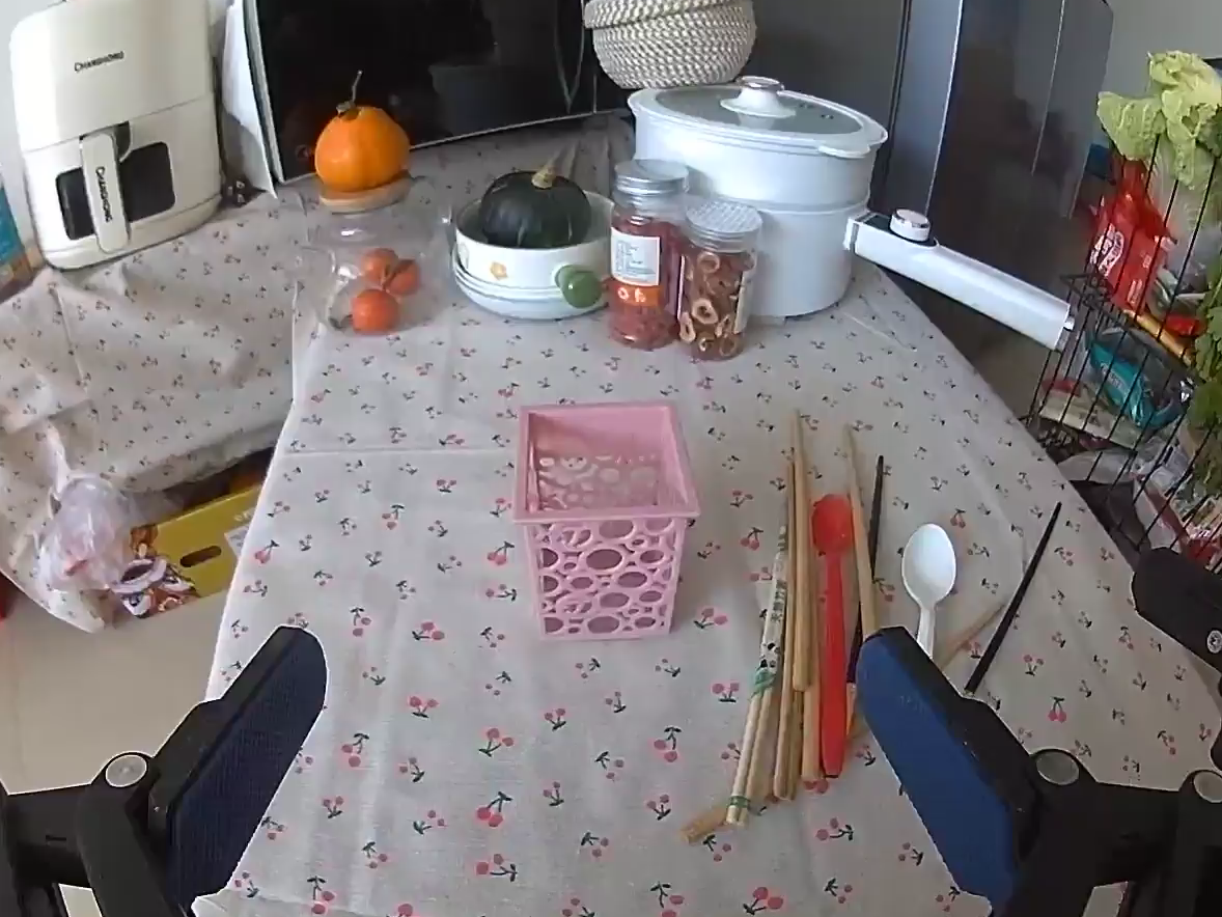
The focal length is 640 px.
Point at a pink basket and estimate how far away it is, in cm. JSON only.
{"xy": [588, 566], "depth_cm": 28.4}
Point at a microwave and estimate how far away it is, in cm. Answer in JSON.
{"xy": [449, 24], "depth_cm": 53.7}
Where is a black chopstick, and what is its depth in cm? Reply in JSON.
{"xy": [1015, 604], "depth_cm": 32.4}
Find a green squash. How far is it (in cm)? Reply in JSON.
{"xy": [530, 211], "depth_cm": 51.9}
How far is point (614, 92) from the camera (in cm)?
69.6
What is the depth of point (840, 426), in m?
0.459
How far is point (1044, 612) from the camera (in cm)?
31.9
